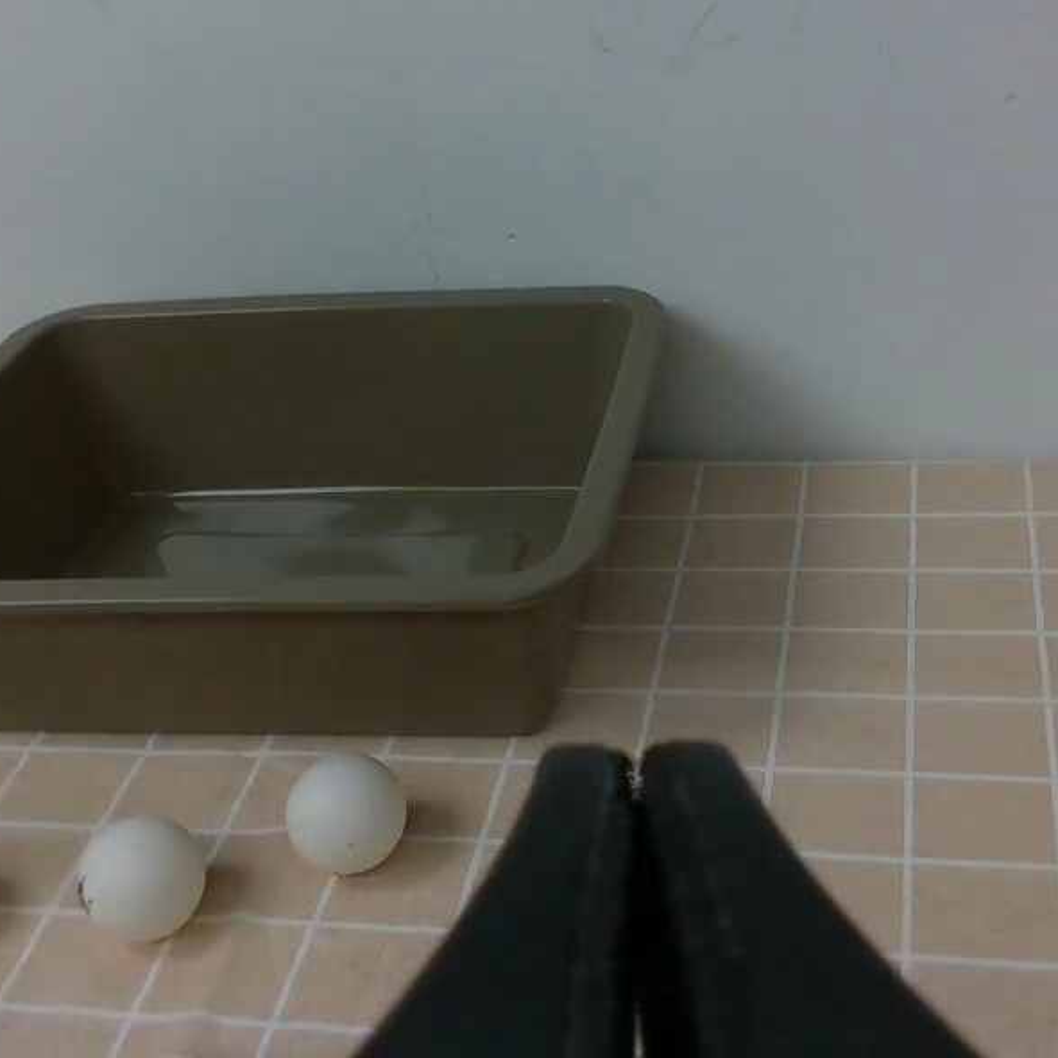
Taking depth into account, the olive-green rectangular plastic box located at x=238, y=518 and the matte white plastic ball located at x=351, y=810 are 0.25m apart.
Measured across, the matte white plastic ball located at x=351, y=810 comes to 0.04m.
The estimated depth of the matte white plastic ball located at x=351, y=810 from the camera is 0.53m.
